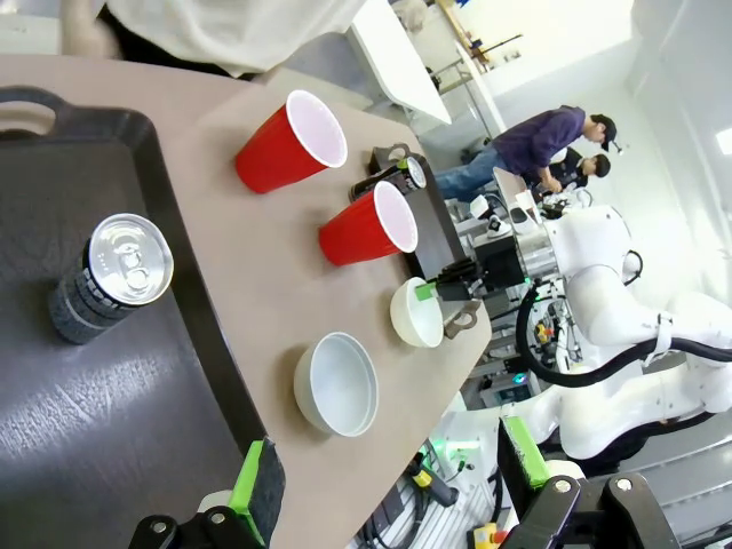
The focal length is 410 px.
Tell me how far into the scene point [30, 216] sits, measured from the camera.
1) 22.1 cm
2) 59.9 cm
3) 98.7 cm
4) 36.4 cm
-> 1
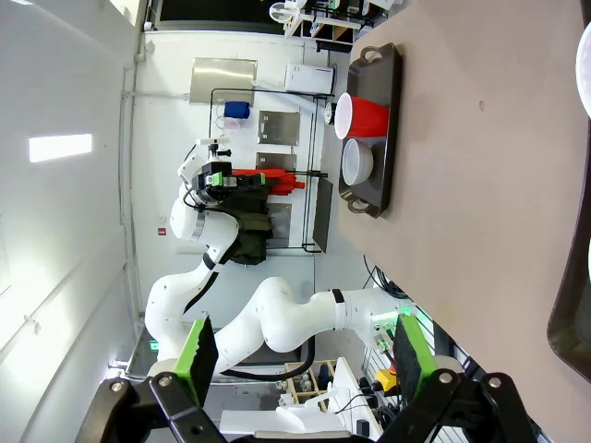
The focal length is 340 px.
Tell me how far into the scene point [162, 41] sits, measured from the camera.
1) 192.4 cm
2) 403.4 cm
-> 2
